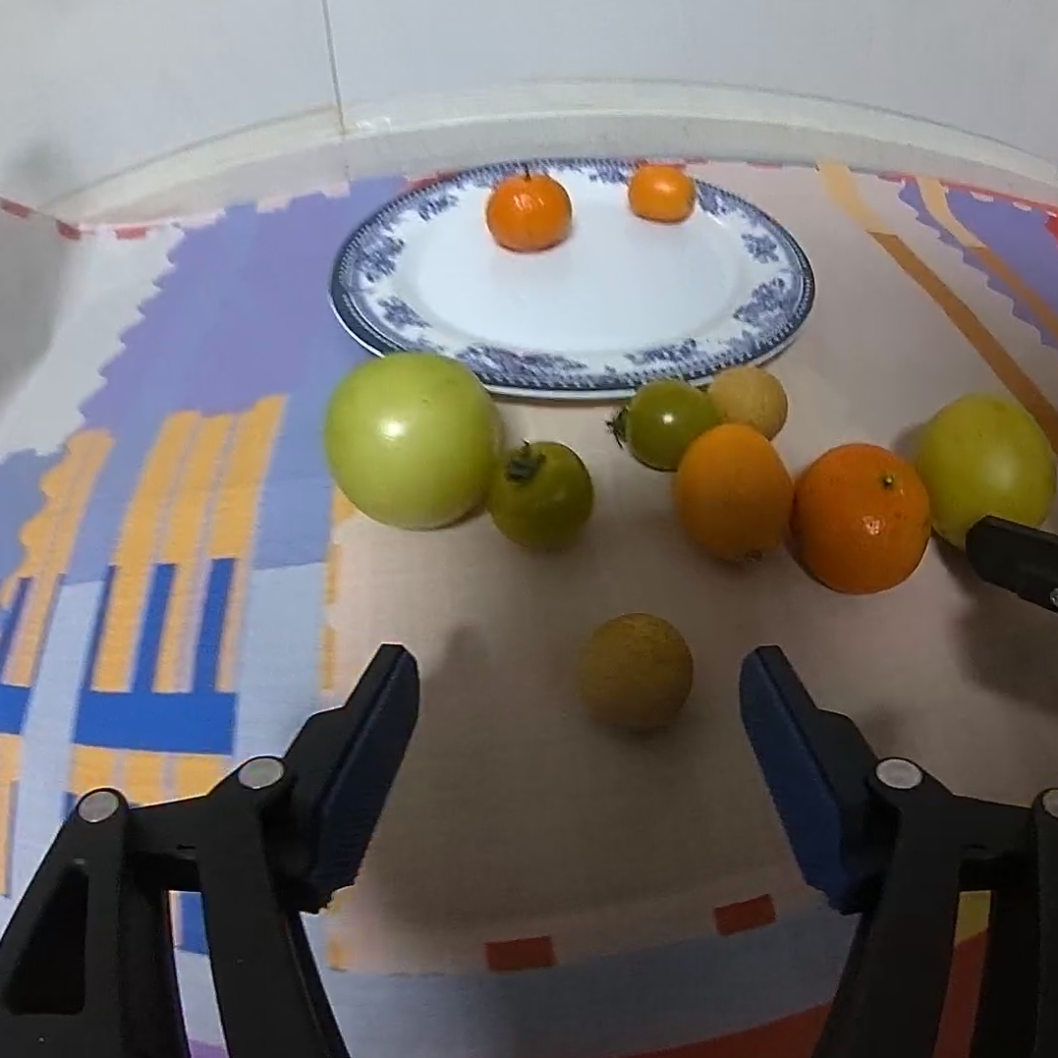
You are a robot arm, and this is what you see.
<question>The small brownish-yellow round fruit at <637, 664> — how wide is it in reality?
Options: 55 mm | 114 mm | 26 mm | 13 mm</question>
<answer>26 mm</answer>
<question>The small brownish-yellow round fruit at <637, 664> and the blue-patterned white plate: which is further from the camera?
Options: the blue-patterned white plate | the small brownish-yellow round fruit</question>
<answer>the blue-patterned white plate</answer>
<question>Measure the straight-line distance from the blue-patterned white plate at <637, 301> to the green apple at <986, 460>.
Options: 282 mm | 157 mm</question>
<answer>157 mm</answer>
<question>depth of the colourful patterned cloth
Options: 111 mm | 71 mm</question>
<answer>111 mm</answer>
